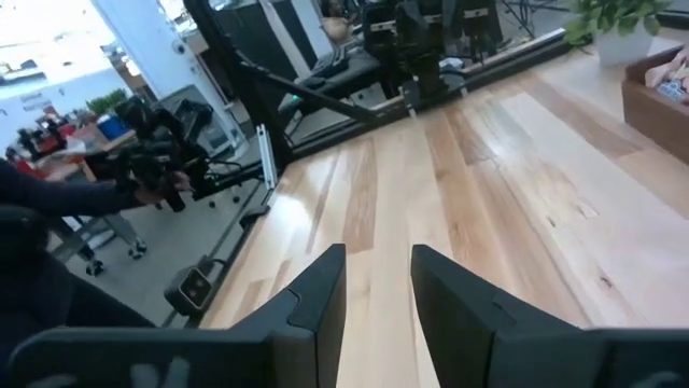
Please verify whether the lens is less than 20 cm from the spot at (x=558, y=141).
no
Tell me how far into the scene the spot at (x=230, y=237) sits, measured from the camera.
roughly 60.7 cm
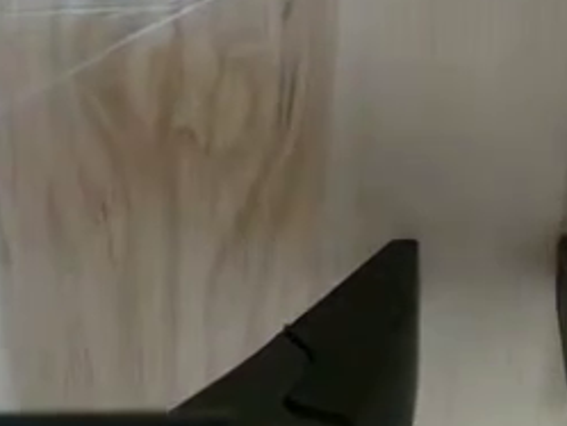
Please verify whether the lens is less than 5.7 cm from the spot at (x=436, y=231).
no
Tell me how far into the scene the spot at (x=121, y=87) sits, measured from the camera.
roughly 10.5 cm
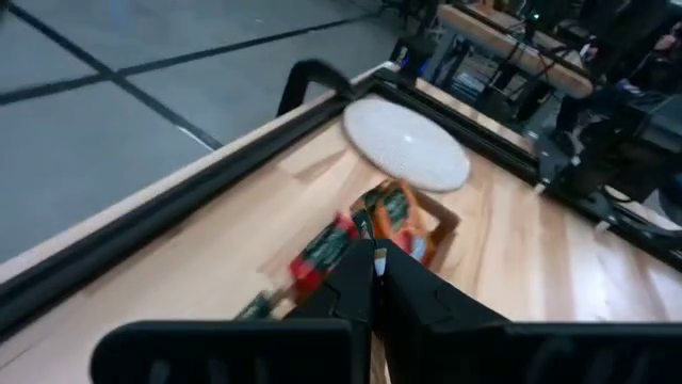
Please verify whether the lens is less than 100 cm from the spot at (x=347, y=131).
yes
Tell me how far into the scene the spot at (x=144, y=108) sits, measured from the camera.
roughly 168.1 cm
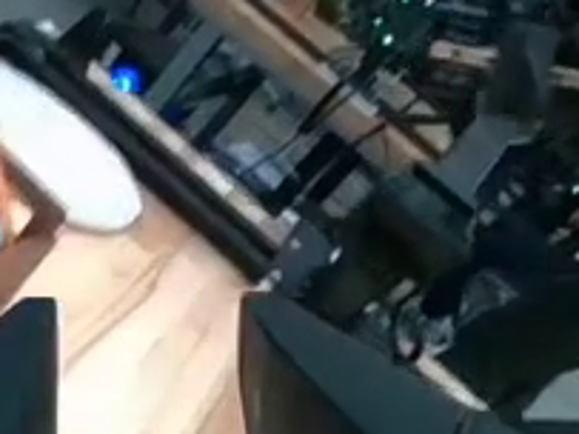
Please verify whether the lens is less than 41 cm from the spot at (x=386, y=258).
no
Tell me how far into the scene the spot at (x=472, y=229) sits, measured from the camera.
roughly 76.2 cm
